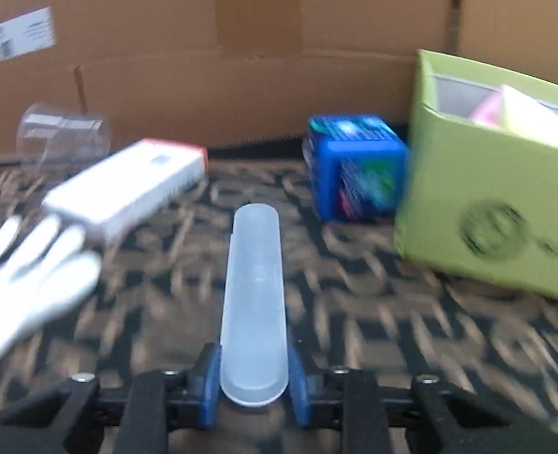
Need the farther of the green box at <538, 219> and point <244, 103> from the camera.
point <244, 103>
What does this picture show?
A gripper is positioned around a long, pale, rounded object on a patterned surface, with boxes, a clear cup and white utensil-like items around it.
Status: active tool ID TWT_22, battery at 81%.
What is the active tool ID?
The active tool ID is TWT_22.
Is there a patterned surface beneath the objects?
Yes, the objects rest on a dark and brown patterned surface.
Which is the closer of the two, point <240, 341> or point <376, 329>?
point <240, 341>
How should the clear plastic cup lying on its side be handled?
Grip it lightly to avoid crushing it.
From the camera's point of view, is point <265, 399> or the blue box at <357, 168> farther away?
blue box at <357, 168>
